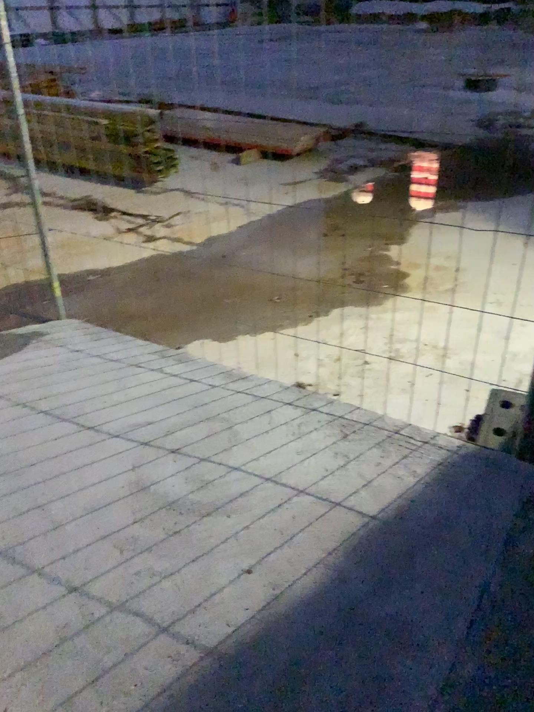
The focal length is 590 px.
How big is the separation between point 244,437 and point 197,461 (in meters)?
0.22

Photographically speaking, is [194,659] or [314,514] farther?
[314,514]

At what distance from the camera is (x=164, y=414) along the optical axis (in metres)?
2.47

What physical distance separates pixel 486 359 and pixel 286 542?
73.2 inches

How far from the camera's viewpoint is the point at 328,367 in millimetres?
3188

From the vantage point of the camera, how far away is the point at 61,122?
9.17ft

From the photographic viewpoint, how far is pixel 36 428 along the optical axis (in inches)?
96.7

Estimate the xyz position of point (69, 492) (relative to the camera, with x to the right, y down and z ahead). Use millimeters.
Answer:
(-696, 511, 2094)

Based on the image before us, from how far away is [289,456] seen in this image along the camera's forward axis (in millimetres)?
2186

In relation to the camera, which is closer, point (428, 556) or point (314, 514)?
point (428, 556)

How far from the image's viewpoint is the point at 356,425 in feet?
7.60

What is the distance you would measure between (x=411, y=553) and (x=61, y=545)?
109 cm

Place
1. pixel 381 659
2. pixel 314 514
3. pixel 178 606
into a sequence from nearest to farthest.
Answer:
1. pixel 381 659
2. pixel 178 606
3. pixel 314 514

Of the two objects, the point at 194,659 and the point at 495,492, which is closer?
the point at 194,659

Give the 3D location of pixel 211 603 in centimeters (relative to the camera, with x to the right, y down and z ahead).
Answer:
(-15, 72, 166)

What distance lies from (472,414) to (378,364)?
0.59m

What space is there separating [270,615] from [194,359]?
152 cm

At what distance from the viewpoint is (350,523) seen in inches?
74.2

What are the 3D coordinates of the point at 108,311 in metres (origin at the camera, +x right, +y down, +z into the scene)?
(-1.02, -0.24, 3.81)

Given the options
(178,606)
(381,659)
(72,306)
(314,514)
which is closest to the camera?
(381,659)

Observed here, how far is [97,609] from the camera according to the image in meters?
1.67

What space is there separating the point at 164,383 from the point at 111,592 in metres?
1.10

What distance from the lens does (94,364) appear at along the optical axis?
2877mm
